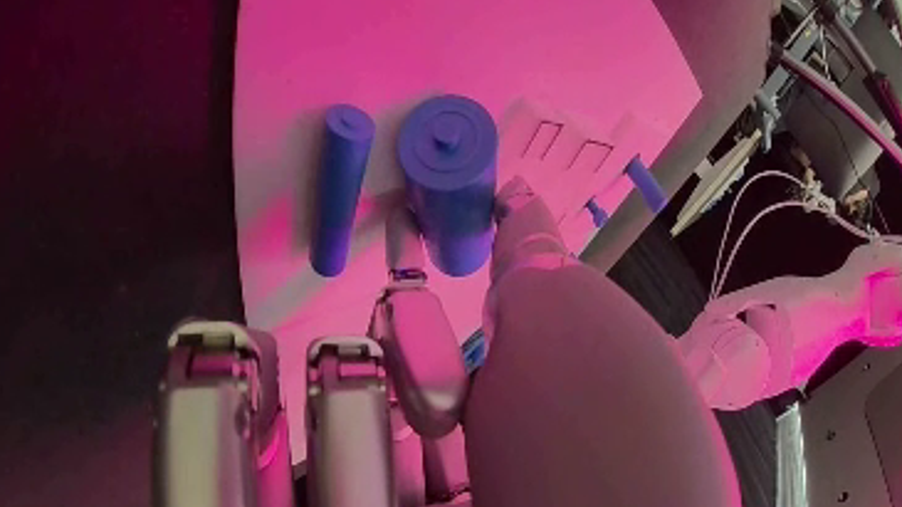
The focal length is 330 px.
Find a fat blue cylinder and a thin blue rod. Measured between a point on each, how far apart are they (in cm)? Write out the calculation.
Fat blue cylinder: at (453, 171), depth ≈ 10.1 cm
Thin blue rod: at (337, 186), depth ≈ 8.8 cm
Difference in the image plane ≈ 3.3 cm
Depth difference = 10.1 - 8.8 = 1.3 cm
Distance = √(difference in the image plane² + depth difference²) = √(3.3² + 1.3²) = 3.5 cm
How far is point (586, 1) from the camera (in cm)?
11.1
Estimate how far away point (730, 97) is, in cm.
37.4
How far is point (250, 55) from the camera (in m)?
0.061
